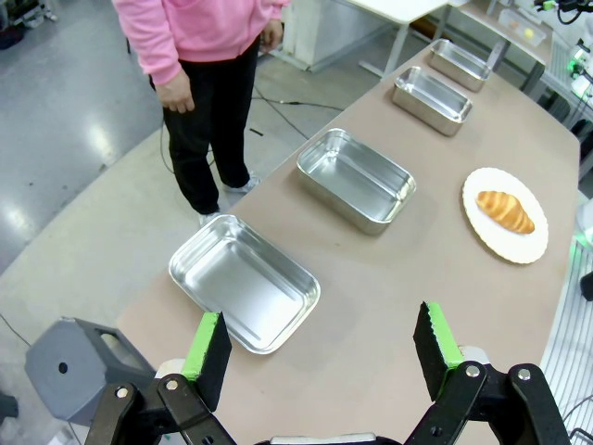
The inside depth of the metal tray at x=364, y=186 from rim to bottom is 2.1 inches.
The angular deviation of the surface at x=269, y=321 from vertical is 89 degrees.
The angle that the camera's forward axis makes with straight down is 31 degrees.
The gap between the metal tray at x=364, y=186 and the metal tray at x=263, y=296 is 4.7 inches.
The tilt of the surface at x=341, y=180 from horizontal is 1 degree.
